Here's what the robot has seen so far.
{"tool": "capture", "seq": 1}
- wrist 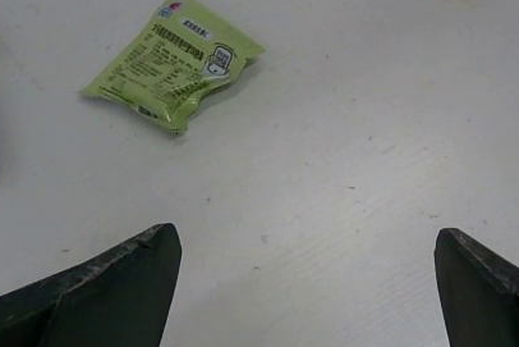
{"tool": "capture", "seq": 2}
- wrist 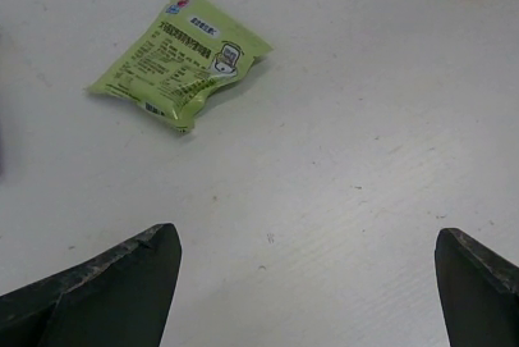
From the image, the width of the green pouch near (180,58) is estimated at 9 cm.
